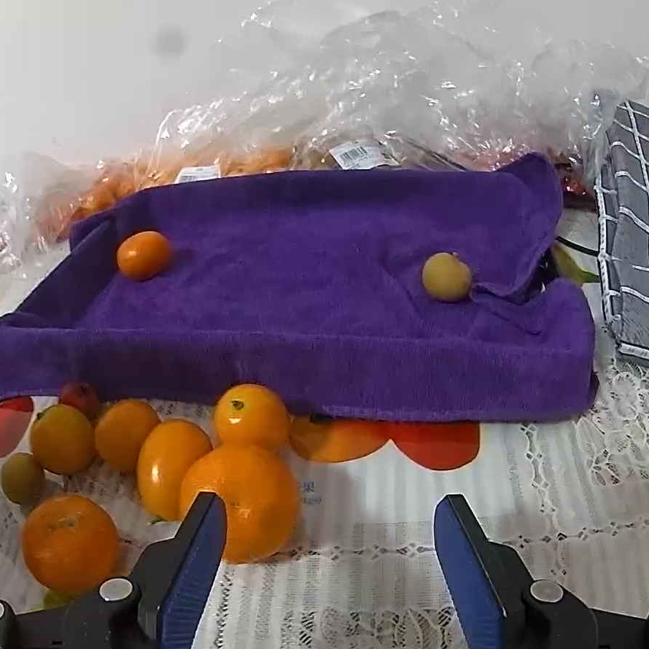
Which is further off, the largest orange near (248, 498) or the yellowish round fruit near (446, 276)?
The yellowish round fruit
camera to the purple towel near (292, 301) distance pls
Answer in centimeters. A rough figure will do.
26 centimeters
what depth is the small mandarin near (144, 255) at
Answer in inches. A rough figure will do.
11 inches
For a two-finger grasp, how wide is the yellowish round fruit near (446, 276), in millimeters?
28 millimeters
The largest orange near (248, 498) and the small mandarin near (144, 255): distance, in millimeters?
225 millimeters
